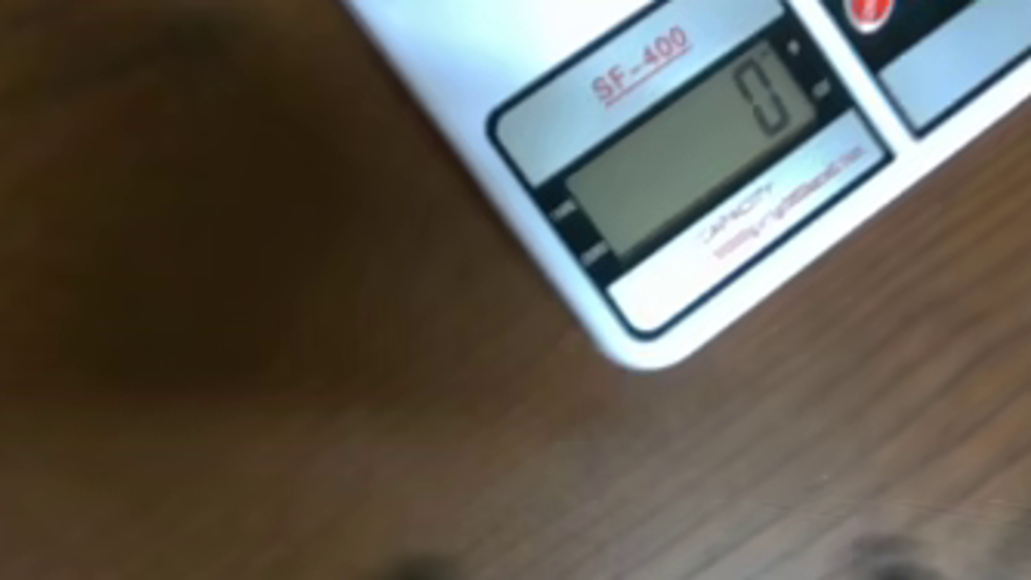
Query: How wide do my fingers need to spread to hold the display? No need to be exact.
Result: 2 cm.
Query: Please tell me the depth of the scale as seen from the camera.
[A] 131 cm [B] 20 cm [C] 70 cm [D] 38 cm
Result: B
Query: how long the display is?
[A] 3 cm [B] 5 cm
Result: B
